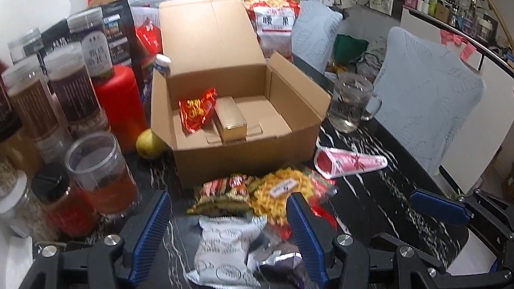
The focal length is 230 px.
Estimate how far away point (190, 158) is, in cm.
31.2
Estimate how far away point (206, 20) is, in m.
0.525
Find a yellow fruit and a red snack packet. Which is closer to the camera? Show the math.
Yellow fruit: at (149, 146), depth ≈ 37.6 cm
Red snack packet: at (194, 112), depth ≈ 46.1 cm
Compare the depths: 37.6 < 46.1
Closer to the camera: yellow fruit
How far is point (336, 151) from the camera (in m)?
0.397
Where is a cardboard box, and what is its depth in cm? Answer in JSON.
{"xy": [211, 47], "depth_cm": 50.4}
